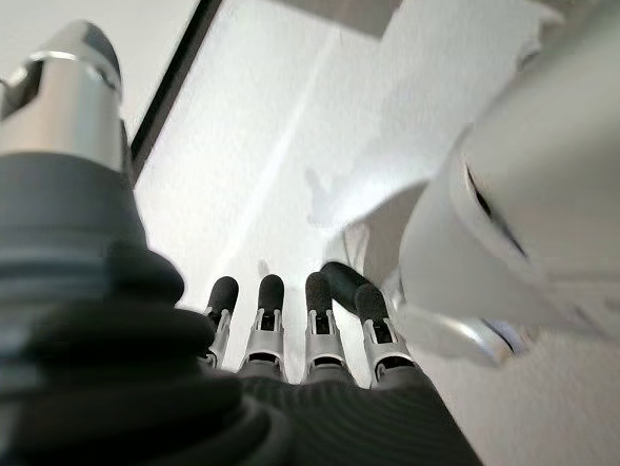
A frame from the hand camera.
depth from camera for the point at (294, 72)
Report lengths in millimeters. I'd estimate 652 mm.
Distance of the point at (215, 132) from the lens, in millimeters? 646 mm, roughly.
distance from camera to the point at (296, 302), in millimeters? Roughly 630 mm.
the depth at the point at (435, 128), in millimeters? Roughly 649 mm from the viewpoint.
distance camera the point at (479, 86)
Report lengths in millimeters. Estimated at 656 mm.
